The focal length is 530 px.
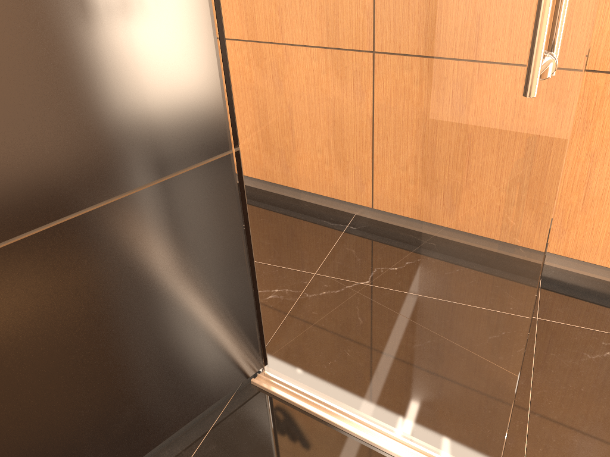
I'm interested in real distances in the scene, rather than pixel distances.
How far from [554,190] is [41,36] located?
1080 millimetres

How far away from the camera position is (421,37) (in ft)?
3.48

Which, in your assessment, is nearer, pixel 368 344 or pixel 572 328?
pixel 368 344

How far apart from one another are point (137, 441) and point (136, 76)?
111cm

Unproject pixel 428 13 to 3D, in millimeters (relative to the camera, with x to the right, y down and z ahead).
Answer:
(241, -420, 1031)

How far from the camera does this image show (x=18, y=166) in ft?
3.70

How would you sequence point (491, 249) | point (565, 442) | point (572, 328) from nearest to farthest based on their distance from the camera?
point (491, 249) < point (565, 442) < point (572, 328)

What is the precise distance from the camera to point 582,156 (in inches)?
84.7

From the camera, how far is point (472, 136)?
1097 millimetres

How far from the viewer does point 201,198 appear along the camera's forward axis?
1510 mm

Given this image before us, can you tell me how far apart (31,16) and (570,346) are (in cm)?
207

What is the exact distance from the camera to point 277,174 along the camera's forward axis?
1.47 m

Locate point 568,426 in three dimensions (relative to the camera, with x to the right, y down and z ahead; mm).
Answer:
(874, 659, 1752)

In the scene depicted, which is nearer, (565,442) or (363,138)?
(363,138)

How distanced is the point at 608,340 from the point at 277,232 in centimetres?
143

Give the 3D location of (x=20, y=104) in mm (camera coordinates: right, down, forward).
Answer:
(-587, -256, 1090)

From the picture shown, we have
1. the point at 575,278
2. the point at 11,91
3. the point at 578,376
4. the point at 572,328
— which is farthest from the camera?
the point at 575,278

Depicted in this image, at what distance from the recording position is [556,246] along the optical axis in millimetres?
2391

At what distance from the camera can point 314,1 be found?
1157 millimetres

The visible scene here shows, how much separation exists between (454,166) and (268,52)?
528mm

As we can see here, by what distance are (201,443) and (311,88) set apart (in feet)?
4.05

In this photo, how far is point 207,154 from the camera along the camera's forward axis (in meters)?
1.47

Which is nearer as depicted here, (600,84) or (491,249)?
(491,249)
